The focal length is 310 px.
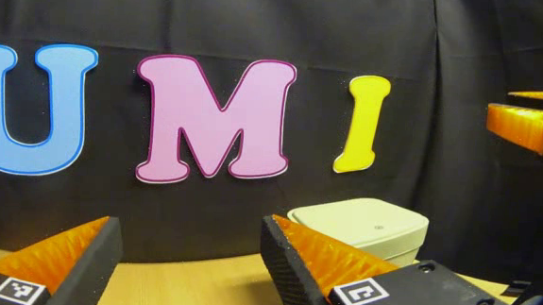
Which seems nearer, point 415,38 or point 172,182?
point 172,182

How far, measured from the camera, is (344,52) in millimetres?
731

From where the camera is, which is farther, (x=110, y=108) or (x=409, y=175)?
(x=409, y=175)

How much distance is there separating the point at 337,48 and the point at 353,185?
17.10 inches

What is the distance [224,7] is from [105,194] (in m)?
0.530

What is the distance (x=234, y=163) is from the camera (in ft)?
2.196

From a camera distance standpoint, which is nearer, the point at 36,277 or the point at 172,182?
the point at 36,277

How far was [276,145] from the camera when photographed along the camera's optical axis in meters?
0.695

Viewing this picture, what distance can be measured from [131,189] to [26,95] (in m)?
0.315

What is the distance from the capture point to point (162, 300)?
58.2cm

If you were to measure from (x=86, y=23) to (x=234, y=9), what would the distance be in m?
0.314

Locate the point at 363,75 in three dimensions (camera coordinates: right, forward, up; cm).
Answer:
(25.7, 77.5, 22.0)

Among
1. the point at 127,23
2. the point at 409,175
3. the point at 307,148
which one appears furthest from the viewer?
the point at 409,175

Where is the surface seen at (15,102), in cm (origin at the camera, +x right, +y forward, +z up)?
(-48.6, 42.2, 8.4)

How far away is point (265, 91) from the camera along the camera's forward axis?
65.0 cm

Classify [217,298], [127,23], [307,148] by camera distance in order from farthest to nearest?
1. [307,148]
2. [217,298]
3. [127,23]

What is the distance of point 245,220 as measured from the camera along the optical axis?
0.732m

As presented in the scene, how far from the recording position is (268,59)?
63.5 centimetres

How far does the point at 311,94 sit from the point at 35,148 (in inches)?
24.85

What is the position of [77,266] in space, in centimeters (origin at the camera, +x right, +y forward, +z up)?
(-6.8, 9.2, -5.5)

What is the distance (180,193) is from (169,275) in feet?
0.870

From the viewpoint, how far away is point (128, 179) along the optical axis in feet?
1.934

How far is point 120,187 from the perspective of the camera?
588 mm
